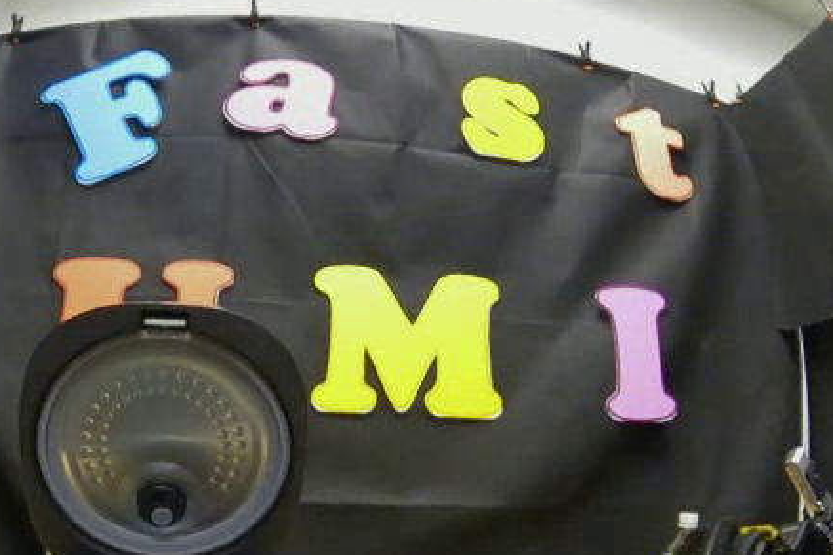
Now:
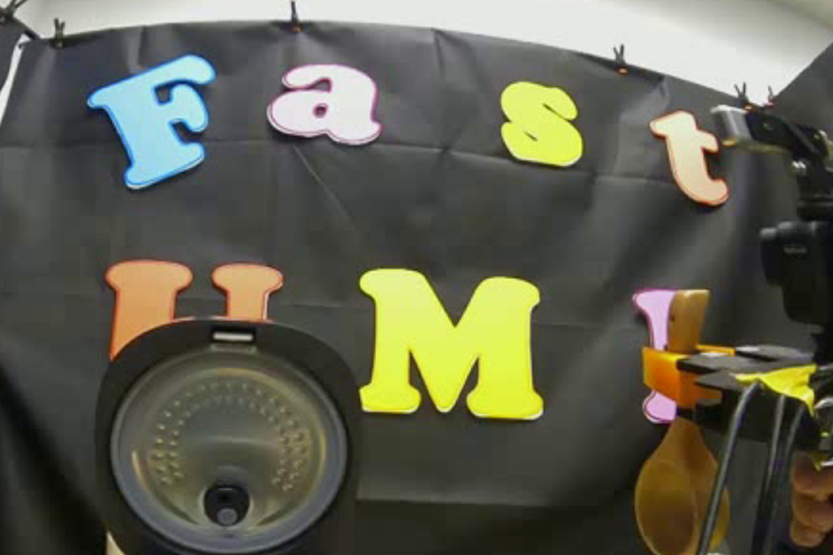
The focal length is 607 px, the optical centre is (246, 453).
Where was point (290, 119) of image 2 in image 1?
[246, 114]
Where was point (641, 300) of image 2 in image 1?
[604, 297]
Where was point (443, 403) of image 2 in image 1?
[399, 403]
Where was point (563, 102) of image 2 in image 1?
[525, 97]
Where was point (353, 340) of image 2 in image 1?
[306, 338]
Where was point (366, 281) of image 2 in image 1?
[321, 278]
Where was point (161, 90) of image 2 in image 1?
[115, 85]
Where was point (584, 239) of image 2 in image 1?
[545, 235]
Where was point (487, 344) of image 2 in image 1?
[444, 342]
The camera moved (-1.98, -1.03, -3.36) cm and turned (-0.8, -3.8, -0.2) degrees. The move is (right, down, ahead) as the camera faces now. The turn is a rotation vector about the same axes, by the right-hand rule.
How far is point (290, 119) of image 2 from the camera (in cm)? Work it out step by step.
Same point in image 1: (246, 114)
Lens distortion: too large to triangulate
Estimated depth ≈ 104.0 cm
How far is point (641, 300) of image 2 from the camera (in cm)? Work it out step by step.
Same point in image 1: (604, 297)
Lens distortion: too large to triangulate
Estimated depth ≈ 98.0 cm
